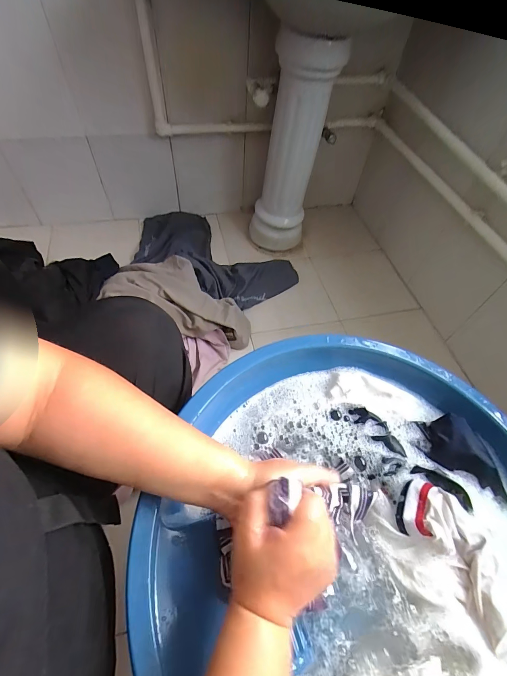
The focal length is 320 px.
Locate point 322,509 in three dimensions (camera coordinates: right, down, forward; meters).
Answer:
(0.056, 0.139, 0.263)

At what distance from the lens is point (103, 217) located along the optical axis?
1219 millimetres

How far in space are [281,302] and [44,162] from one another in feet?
2.984

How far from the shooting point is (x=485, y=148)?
79.5 cm

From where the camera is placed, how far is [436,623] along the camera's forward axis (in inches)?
13.48

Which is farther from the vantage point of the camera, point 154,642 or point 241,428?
point 241,428

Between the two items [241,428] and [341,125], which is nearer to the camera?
[241,428]

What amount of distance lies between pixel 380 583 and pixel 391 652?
5.5 cm

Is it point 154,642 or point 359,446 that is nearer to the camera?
point 154,642

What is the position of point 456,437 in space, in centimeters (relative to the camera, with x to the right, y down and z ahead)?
(26.7, 13.1, 42.5)

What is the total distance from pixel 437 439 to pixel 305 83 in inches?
33.06

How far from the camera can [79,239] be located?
49.50 inches

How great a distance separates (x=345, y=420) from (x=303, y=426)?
0.202 ft

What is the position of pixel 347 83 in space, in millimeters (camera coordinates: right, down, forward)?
(287, -775, 985)

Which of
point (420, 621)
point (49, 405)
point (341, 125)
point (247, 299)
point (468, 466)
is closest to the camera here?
point (49, 405)

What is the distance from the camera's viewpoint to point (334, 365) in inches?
19.57

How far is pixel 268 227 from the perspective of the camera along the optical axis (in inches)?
45.14

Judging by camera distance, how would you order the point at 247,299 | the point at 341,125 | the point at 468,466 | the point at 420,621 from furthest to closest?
1. the point at 341,125
2. the point at 247,299
3. the point at 468,466
4. the point at 420,621

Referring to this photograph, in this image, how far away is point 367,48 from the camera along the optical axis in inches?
34.81

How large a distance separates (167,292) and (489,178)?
2.877 feet

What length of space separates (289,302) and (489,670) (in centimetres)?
88.4

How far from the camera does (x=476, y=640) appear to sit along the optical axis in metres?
0.328

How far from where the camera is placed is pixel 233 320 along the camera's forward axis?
907mm
